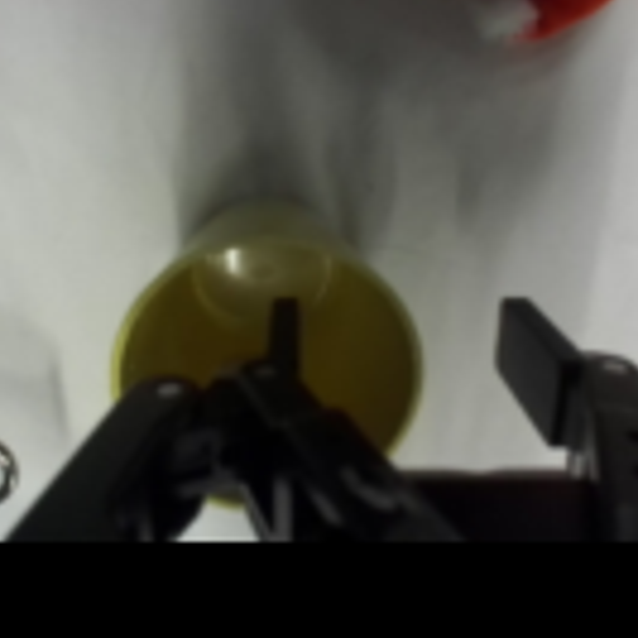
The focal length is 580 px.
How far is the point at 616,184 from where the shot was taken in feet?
0.71

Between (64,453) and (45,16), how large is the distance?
173mm

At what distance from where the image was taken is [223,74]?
0.628ft

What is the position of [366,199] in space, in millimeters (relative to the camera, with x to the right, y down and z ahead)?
(18, -45, 212)

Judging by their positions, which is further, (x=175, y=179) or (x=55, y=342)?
(x=55, y=342)

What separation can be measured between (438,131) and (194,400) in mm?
142

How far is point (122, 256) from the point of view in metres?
0.22

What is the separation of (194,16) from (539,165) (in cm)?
13.4

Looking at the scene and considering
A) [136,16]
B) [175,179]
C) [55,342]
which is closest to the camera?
[136,16]

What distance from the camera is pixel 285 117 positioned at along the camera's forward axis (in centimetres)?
19.9

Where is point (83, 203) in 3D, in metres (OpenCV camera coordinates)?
(-0.086, -0.042, 0.208)

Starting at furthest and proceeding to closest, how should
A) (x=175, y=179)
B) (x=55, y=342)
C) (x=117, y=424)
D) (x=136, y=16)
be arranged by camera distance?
1. (x=55, y=342)
2. (x=175, y=179)
3. (x=136, y=16)
4. (x=117, y=424)

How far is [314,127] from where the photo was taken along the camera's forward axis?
20.1 cm

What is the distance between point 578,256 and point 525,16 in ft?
0.33

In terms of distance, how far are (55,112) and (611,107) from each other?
0.651 ft

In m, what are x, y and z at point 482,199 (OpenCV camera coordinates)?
(0.061, -0.045, 0.215)

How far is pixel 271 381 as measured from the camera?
11.2 cm

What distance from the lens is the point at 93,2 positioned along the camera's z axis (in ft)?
0.59

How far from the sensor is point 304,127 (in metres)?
0.20

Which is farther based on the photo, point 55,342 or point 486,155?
point 55,342

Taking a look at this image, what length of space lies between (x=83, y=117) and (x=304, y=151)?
7.9 centimetres

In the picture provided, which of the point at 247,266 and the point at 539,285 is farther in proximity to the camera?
the point at 539,285

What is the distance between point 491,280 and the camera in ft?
0.75
